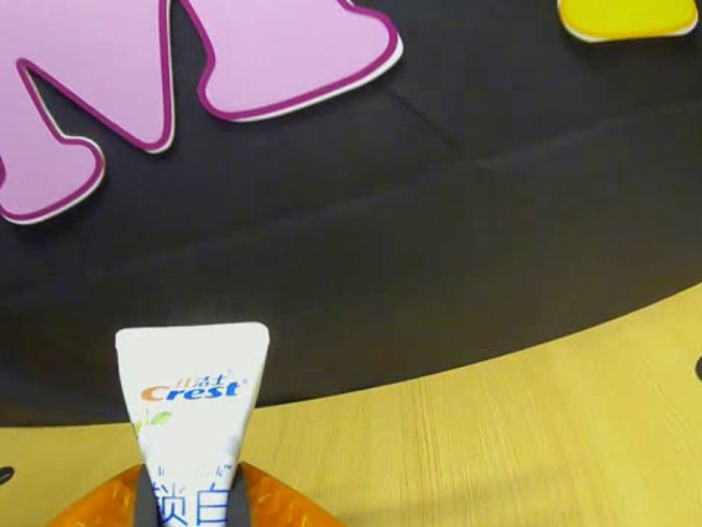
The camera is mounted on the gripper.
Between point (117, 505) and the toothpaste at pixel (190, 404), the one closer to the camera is point (117, 505).
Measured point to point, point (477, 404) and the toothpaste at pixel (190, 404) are 33.6 cm apart.
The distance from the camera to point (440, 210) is 36.1 cm.
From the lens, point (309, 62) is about 29.5 cm away.
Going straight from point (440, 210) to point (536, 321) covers 16.8 cm.
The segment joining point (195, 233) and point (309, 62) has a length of 17.5 cm.
